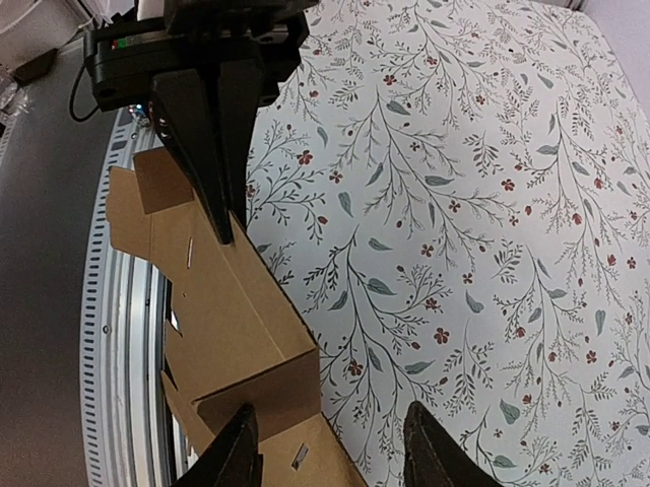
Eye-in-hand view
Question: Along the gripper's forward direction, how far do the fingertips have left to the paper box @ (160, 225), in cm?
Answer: Close to 19.0 centimetres.

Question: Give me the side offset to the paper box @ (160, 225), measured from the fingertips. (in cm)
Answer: My estimate is 14.0 centimetres left.

